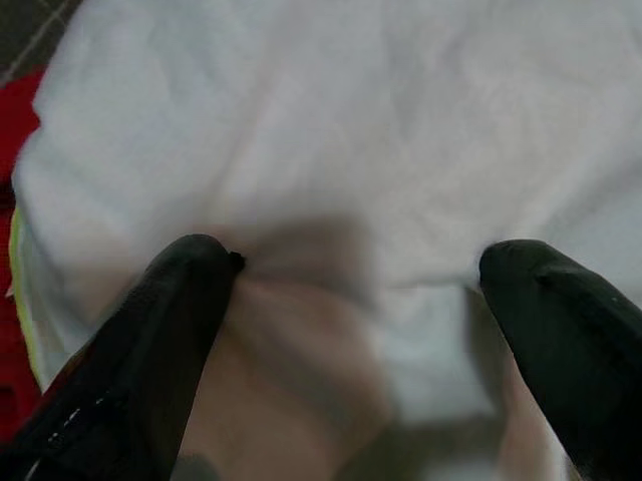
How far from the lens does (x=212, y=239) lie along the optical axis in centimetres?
9.0

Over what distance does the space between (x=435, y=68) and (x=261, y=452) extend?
9.9 centimetres

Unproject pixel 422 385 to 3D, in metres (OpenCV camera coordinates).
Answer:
(0.025, 0.037, 0.100)

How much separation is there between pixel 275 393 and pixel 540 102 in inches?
3.73

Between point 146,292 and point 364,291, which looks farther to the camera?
point 364,291

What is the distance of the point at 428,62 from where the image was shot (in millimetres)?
97

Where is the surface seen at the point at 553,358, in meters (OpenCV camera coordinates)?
(0.044, 0.023, 0.076)

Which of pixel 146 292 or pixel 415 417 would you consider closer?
pixel 146 292

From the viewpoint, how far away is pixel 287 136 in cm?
10.1

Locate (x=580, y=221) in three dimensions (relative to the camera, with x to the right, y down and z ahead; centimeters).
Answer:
(6.5, -0.3, 10.2)

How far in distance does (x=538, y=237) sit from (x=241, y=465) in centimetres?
9.0

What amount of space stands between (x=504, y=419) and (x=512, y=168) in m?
0.06

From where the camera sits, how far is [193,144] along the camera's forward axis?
0.10 metres

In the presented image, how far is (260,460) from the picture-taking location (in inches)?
3.68

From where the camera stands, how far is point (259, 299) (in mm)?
99

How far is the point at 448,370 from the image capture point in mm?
101

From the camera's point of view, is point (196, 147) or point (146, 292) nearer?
point (146, 292)

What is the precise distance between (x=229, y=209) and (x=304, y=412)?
52 millimetres

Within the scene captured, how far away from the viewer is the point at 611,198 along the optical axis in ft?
0.33

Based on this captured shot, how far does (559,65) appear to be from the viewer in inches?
3.89
